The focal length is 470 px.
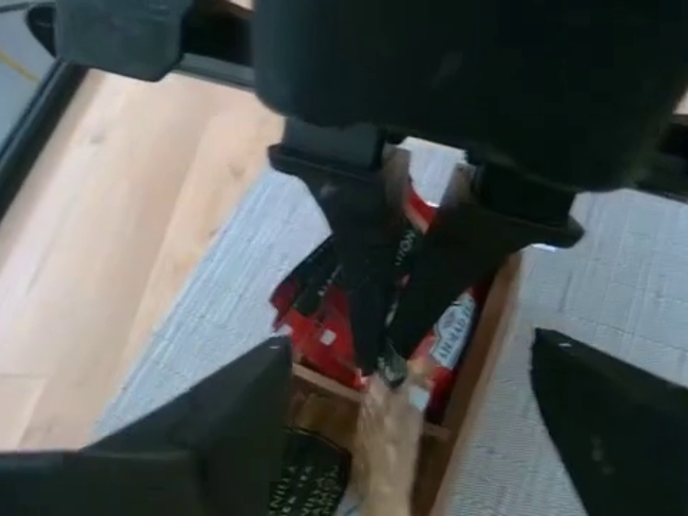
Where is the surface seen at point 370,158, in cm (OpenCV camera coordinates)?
(0.6, -2.2, 10.2)

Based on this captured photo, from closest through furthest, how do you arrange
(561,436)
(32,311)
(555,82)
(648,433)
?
(555,82)
(648,433)
(561,436)
(32,311)

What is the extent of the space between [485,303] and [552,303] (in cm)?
6.2

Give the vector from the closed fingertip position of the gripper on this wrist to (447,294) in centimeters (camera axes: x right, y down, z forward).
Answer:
(1.2, -1.1, 1.1)

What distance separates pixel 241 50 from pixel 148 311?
217 mm

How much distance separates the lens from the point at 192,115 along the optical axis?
38.1cm

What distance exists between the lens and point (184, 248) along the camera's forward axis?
0.31 metres

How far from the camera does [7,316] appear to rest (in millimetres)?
325

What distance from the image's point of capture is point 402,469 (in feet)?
0.45

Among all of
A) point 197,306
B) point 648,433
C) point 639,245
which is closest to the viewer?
point 648,433

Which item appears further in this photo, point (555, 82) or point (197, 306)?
point (197, 306)

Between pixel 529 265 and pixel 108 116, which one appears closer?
pixel 529 265

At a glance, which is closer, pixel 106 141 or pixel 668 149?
pixel 668 149

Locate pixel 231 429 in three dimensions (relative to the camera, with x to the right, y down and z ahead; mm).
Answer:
(-17, 25, 69)

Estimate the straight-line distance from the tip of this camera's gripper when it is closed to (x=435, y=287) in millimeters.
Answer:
18

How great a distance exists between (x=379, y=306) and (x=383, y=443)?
0.144 feet

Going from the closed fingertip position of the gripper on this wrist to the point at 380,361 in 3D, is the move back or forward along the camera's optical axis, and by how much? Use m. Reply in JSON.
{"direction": "forward", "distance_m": 0.029}

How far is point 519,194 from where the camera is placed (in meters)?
0.10

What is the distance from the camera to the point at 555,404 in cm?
9.0

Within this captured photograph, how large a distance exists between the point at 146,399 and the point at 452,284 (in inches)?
8.33

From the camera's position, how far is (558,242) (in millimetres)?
96

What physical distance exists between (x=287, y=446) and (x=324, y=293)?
5.2cm

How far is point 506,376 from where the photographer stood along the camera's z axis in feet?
0.70

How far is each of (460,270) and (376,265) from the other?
2.2 centimetres

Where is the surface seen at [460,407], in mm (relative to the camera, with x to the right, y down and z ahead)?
(43, 55, 169)

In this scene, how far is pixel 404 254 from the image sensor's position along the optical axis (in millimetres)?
129

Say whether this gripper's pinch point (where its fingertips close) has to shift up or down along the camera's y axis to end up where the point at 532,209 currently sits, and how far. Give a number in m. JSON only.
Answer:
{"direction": "up", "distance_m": 0.031}
